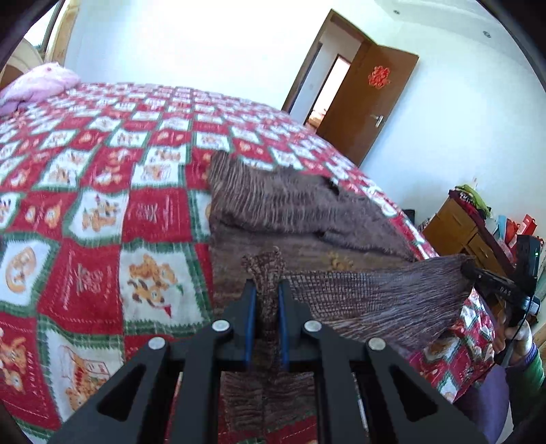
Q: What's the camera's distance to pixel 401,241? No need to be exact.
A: 402 mm
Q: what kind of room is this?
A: a bedroom
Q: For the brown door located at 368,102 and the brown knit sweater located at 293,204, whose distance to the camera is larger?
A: The brown door
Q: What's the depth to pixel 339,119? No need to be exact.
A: 2459 mm
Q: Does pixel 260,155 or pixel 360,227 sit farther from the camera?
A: Pixel 260,155
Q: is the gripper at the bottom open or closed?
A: it looks closed, with its fingers pinched together.
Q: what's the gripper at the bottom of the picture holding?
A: a bit of grayish-brown fabric
